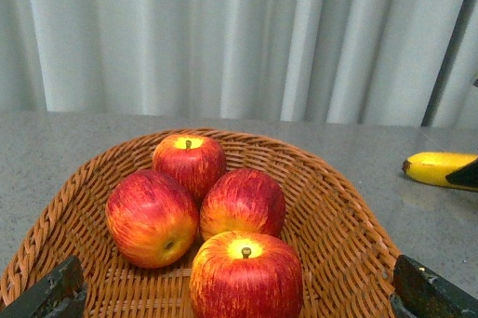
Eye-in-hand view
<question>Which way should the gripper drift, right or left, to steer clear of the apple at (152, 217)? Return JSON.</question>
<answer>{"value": "right"}</answer>
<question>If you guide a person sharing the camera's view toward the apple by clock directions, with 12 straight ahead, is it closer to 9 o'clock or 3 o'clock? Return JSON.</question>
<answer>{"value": "9 o'clock"}</answer>
